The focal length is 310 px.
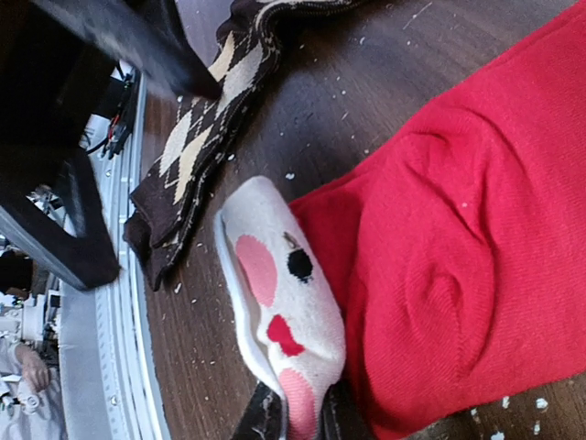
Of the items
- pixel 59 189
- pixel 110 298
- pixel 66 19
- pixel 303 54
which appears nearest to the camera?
pixel 66 19

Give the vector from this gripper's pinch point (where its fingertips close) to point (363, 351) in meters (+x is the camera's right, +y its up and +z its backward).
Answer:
(0.016, 0.019, 0.016)

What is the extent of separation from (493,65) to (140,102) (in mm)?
400

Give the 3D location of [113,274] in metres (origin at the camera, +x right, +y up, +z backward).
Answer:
(-0.047, -0.015, -0.070)

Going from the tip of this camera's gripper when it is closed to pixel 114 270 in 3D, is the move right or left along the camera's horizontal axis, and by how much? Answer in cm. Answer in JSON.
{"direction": "left", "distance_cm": 4.9}

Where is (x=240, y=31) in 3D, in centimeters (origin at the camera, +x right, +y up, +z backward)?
(-3.7, 12.1, -17.6)

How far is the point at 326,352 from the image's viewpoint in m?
0.074

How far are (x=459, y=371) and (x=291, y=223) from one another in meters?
0.058

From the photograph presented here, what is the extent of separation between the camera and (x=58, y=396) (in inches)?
22.51

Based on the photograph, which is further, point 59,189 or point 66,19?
point 59,189

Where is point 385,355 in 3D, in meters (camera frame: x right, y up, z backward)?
(0.022, -0.034, -0.070)

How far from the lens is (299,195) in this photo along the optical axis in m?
0.124

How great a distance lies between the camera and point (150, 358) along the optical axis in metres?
0.186

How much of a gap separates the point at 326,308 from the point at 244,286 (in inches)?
0.96

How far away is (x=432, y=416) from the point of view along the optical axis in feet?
0.209

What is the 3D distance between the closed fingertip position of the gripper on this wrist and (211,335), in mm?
69

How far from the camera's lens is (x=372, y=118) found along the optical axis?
0.108m

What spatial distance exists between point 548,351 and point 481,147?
53mm

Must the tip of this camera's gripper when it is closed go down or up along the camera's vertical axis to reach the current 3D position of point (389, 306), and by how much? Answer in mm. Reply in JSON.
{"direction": "up", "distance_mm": 33}

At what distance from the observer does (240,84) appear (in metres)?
0.159

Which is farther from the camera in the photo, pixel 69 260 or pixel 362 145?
pixel 362 145

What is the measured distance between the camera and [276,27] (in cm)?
14.1

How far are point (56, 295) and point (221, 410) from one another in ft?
2.050

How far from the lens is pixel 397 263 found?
7.5cm

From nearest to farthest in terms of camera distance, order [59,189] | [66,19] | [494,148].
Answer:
[66,19], [494,148], [59,189]

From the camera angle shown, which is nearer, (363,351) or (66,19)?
(66,19)
